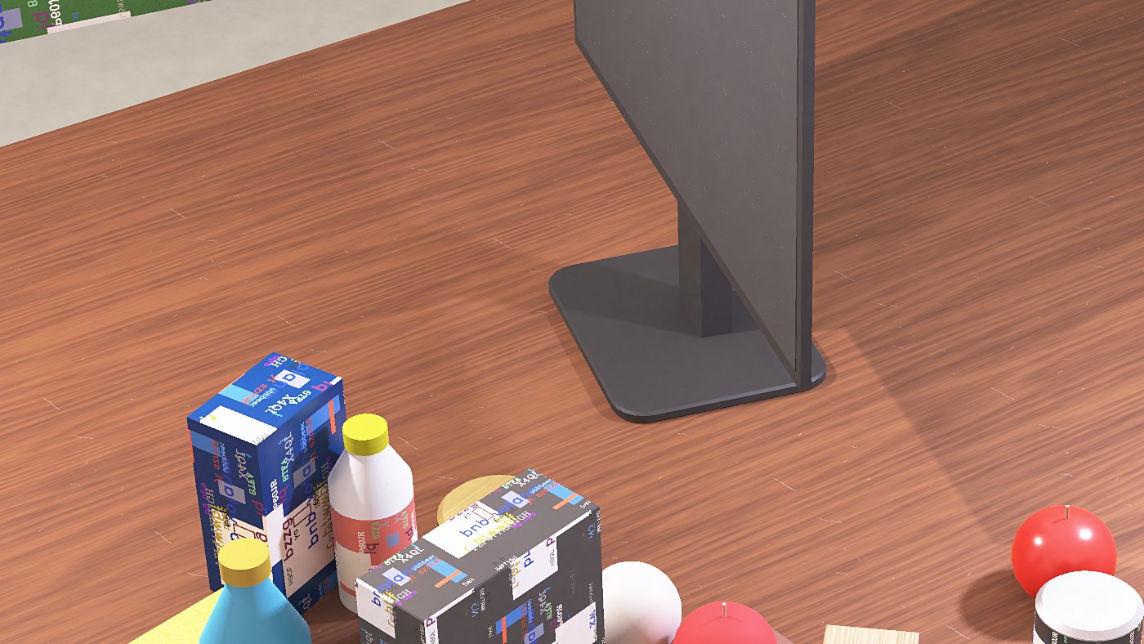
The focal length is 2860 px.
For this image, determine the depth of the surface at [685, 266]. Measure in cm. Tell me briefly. It's about 222 cm away.
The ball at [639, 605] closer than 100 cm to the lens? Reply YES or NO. NO.
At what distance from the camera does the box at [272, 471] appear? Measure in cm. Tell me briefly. About 188 cm.
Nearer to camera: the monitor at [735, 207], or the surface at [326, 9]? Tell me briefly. That would be the monitor at [735, 207].
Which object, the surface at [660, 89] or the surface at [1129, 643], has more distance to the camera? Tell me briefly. The surface at [660, 89] is the farther one.
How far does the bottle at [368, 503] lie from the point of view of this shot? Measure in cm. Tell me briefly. That's 191 cm.
